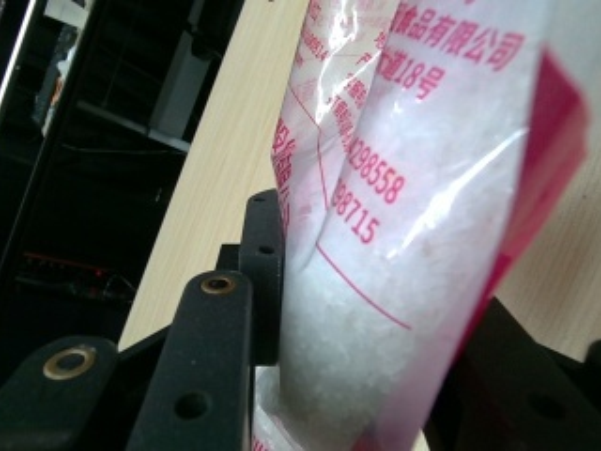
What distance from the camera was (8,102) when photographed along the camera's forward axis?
133.8 centimetres

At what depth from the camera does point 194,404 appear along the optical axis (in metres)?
0.053

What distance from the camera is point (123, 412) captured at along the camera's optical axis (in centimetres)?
6.1

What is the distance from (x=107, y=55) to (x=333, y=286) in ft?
5.330

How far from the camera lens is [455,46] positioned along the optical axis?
1.90 inches

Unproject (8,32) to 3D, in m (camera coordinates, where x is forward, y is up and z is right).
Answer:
(1.325, 0.646, -0.980)

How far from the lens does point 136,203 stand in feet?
4.727

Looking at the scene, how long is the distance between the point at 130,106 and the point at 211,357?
1.580 m

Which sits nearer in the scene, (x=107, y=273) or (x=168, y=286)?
(x=168, y=286)

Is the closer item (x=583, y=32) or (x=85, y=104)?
(x=583, y=32)

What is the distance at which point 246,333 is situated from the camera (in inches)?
2.54

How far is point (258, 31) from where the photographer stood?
0.454 meters

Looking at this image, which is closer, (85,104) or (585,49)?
(585,49)

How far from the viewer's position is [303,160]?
3.68 inches

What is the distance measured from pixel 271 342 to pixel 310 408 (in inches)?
0.68

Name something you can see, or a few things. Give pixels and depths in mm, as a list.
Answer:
- filled bag [414,188]: 52 mm

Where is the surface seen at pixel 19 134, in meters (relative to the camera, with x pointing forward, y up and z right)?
(1.374, 0.317, -0.976)

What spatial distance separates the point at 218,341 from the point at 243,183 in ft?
1.082
